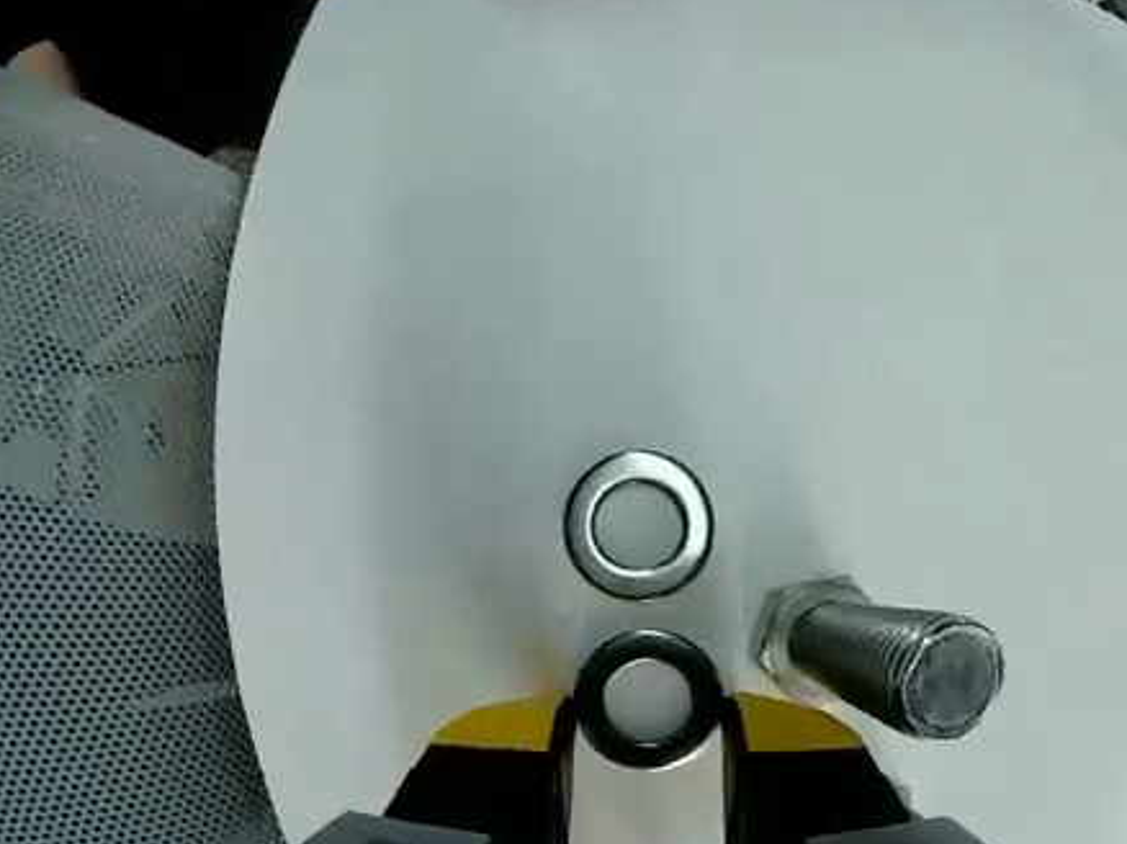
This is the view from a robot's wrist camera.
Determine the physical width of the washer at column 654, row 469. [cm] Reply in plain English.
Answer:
From the image, the width of the washer at column 654, row 469 is estimated at 3.6cm.
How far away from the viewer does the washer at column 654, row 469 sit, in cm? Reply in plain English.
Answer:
From the lens, the washer at column 654, row 469 is about 13.7cm away.
